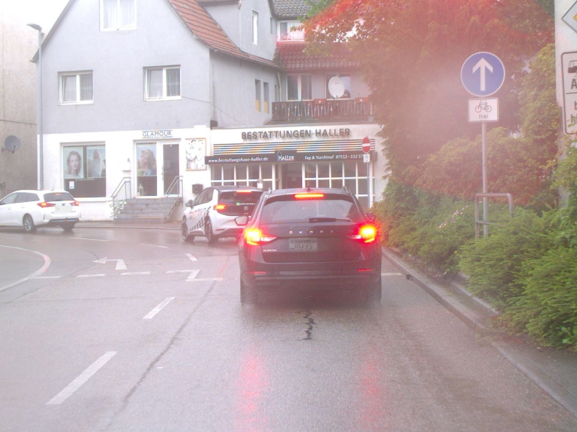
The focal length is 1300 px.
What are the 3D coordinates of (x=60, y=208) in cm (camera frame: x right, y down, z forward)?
(-778, -25, 4444)

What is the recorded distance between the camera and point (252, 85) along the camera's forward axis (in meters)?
54.7

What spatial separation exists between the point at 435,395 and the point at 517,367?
4.87 ft

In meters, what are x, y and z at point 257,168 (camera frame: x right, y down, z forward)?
(-1.19, -1.80, 50.15)

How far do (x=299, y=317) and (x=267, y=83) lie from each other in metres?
43.1

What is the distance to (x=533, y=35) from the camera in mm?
31166

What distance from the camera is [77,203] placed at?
44.8 metres

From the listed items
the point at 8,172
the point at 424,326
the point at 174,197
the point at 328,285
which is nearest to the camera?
the point at 424,326

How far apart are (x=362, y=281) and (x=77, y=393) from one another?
5.90 metres

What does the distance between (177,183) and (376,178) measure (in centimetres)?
1065

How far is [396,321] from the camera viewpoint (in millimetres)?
14738

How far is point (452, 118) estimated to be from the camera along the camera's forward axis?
2471 cm

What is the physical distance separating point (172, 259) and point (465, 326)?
14352 mm

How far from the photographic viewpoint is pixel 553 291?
11.8 meters

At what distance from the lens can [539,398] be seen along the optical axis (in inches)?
379

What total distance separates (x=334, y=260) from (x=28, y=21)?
44.8 m

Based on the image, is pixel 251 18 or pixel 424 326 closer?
pixel 424 326

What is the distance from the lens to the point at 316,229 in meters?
15.2

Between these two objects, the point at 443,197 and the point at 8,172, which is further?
the point at 8,172

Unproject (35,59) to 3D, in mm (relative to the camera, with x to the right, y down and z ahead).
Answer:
(-11308, -6955, 58033)

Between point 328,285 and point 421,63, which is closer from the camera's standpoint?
point 328,285

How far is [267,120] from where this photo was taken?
56792 millimetres

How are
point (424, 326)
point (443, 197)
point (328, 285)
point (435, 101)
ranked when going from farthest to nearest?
point (435, 101) → point (443, 197) → point (328, 285) → point (424, 326)
